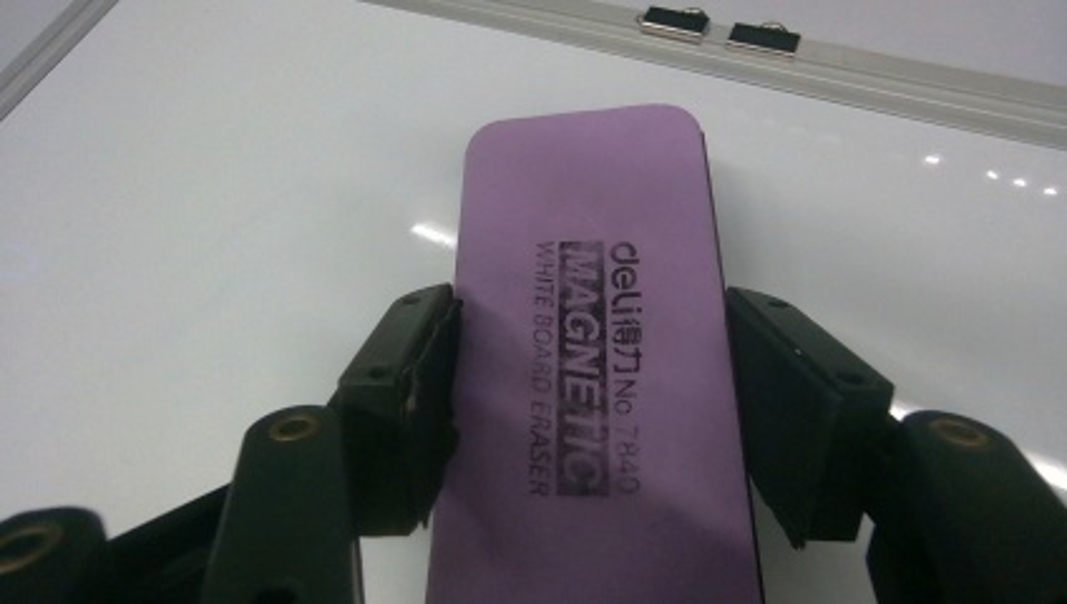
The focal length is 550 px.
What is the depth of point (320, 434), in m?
0.065
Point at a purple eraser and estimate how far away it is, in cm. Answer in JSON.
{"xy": [595, 512], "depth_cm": 7.8}
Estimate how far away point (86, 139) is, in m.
0.183
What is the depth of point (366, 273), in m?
0.144
